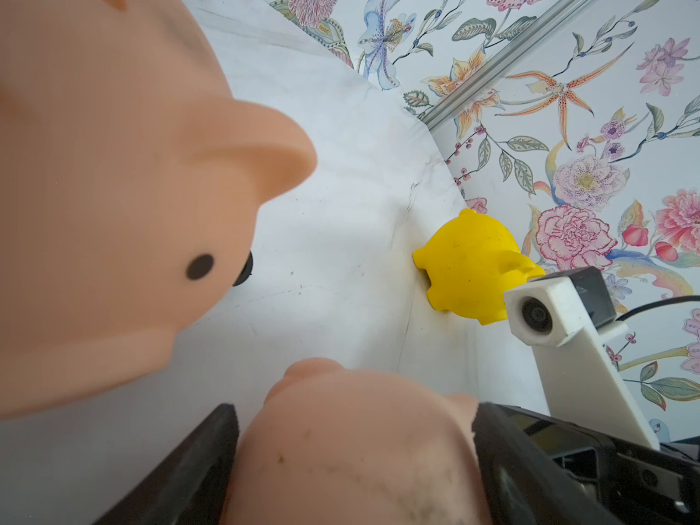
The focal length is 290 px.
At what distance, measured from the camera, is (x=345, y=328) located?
219mm

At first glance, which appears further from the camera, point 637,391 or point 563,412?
point 637,391

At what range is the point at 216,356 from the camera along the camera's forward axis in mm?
145

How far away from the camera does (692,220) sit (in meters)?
0.529

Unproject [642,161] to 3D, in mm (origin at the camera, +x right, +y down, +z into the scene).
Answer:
(580, -188, 563)

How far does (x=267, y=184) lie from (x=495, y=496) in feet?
0.344

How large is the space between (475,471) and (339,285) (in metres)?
0.161

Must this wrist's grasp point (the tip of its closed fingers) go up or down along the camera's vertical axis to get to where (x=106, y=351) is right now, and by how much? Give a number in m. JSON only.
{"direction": "up", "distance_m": 0.030}

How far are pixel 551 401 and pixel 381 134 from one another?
400 mm

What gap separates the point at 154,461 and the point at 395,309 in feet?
0.664

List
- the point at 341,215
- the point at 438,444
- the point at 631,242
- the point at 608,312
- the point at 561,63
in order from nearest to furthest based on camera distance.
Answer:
1. the point at 438,444
2. the point at 608,312
3. the point at 341,215
4. the point at 631,242
5. the point at 561,63

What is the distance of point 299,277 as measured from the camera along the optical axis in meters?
0.206

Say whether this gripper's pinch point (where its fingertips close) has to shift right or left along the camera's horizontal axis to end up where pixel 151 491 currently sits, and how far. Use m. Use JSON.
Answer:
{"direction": "left", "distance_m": 0.044}

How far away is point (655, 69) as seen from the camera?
54.2cm

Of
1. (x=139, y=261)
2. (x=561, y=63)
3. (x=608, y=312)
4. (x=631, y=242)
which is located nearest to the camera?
(x=139, y=261)

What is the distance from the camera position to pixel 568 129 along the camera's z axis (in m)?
0.627

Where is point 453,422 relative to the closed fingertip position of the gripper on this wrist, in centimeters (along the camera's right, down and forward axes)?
(3.0, -0.2, -0.5)

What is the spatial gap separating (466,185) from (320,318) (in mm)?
685

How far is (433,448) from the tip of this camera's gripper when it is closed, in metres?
0.026

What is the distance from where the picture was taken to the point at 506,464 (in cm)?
7.7

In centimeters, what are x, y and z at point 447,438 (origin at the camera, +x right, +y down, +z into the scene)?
(2.8, 4.7, 8.5)

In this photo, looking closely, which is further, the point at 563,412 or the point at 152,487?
the point at 563,412

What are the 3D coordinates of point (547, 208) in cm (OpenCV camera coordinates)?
(45.4, -11.6, 66.1)

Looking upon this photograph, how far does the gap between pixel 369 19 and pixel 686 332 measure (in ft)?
2.621

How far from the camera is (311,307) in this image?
202 millimetres

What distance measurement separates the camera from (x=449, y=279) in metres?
0.312

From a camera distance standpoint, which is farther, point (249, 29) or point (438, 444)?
point (249, 29)
